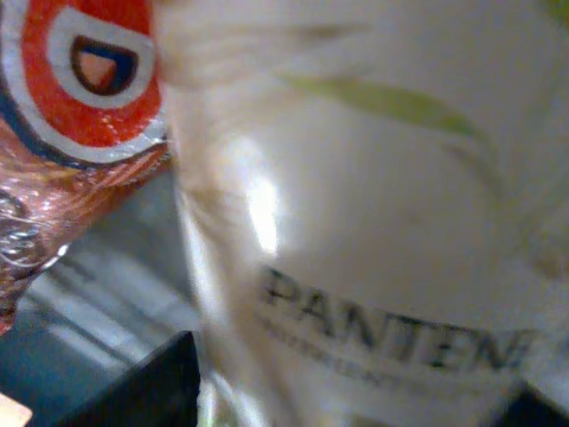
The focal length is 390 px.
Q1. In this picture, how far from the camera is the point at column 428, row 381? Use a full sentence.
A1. From where the picture was taken, the point at column 428, row 381 is about 73 mm away.

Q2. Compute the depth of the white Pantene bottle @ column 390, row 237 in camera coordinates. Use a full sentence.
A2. As far as I can tell, the white Pantene bottle @ column 390, row 237 is 78 mm from the camera.

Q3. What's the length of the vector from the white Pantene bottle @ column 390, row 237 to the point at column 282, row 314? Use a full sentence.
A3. The estimated distance from the point at column 282, row 314 to the white Pantene bottle @ column 390, row 237 is 28 mm.

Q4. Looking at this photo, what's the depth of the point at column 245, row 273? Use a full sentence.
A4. The camera is separated from the point at column 245, row 273 by 86 mm.

